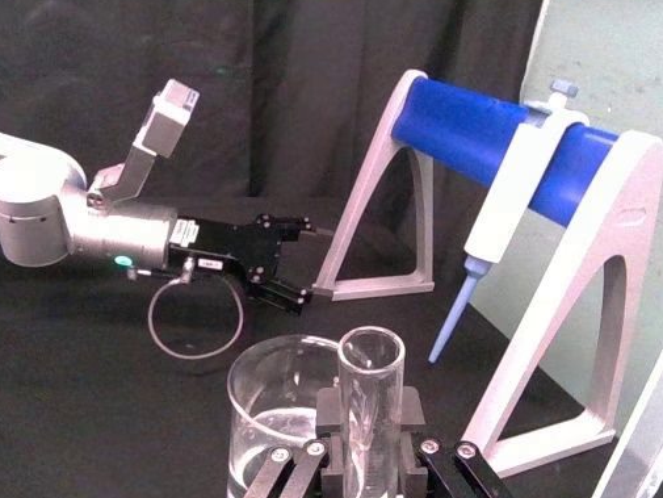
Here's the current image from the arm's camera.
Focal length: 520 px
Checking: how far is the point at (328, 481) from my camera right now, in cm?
13.6cm
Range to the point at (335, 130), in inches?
36.5in
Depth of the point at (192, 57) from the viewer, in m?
0.789m
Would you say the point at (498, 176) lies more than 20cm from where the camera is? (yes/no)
Yes
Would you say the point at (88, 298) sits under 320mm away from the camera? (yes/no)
No
